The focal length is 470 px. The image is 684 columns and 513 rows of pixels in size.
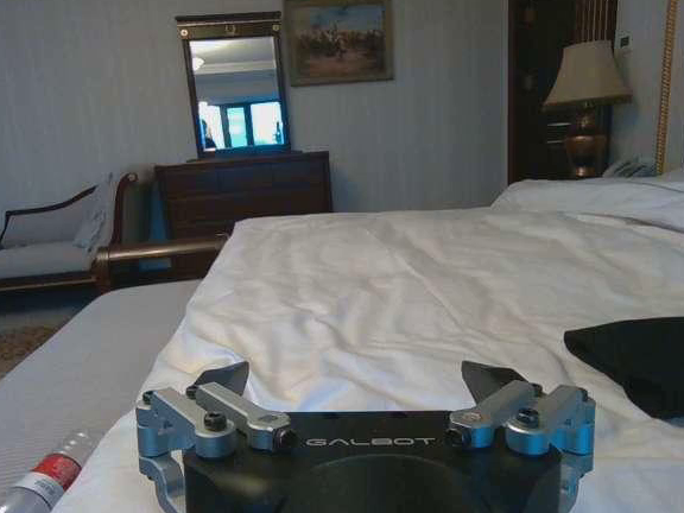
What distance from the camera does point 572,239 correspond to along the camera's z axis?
3.335 ft

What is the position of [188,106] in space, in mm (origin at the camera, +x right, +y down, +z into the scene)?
(-1139, -1112, 3454)

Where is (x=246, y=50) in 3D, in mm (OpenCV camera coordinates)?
(-698, -1502, 3414)

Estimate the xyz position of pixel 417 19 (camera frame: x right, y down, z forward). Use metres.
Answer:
(0.574, -1.810, 3.609)

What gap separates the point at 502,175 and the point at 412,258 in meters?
3.312

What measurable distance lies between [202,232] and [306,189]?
0.771m

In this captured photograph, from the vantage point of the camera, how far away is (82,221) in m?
3.325

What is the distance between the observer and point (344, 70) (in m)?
3.592

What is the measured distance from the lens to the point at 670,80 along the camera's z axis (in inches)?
92.16

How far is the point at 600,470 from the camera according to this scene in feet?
1.111

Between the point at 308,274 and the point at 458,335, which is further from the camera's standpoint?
the point at 308,274

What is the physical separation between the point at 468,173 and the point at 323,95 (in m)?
1.348

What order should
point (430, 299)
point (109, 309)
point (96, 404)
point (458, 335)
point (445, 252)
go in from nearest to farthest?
point (458, 335), point (430, 299), point (96, 404), point (445, 252), point (109, 309)

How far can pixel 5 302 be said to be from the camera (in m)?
3.170

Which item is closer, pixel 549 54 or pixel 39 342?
pixel 39 342

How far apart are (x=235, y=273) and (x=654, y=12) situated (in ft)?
8.514

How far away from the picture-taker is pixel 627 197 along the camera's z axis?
131.4 cm

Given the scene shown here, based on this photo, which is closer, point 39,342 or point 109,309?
point 109,309

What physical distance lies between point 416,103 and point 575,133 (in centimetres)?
139.3

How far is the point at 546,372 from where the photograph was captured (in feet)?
1.596

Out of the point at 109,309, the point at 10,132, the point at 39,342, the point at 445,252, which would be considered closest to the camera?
the point at 445,252

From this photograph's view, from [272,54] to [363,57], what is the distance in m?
0.694

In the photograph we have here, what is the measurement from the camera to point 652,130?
2469 millimetres
